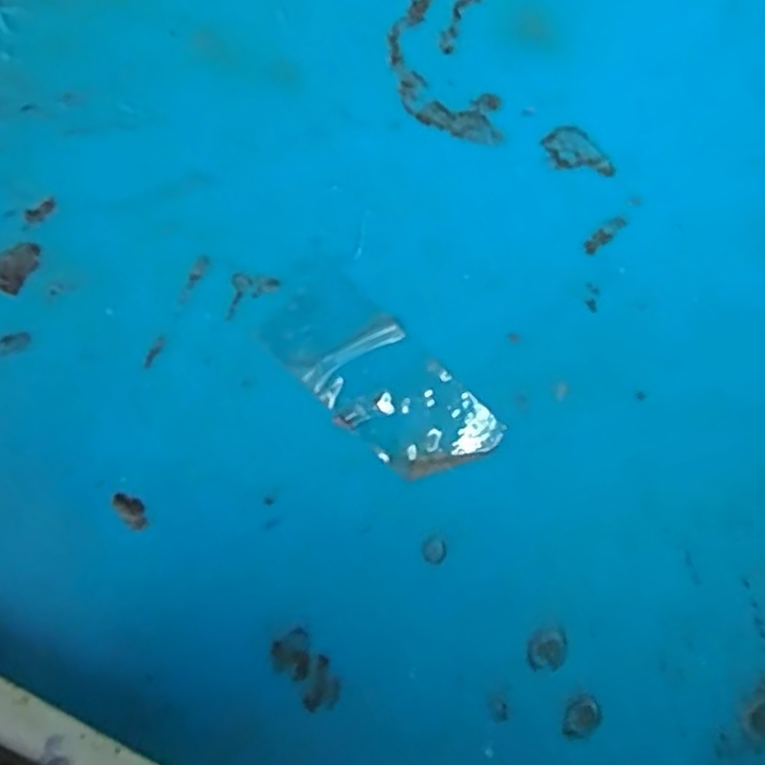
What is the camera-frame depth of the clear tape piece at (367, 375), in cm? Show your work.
Edges: (298, 286), (475, 460)
True size parallel to the image plane ≈ 2.7 cm
Size in pixels = √((475 − 298)² + (460 − 286)²) = 248 px
Focal length ≈ 760 px
Distance = focal length × true size / size in pixels = 760 × 2.7 / 248 = 8.3 cm
